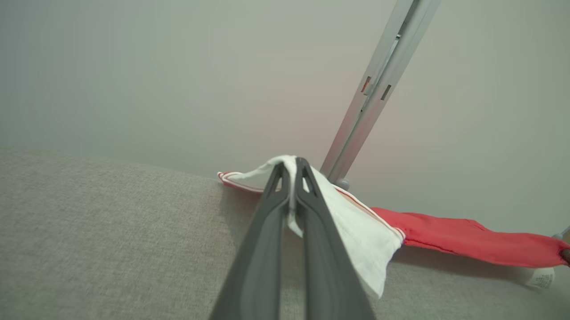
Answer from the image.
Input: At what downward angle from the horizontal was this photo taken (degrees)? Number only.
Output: 25
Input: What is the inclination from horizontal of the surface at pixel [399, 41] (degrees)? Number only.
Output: 86
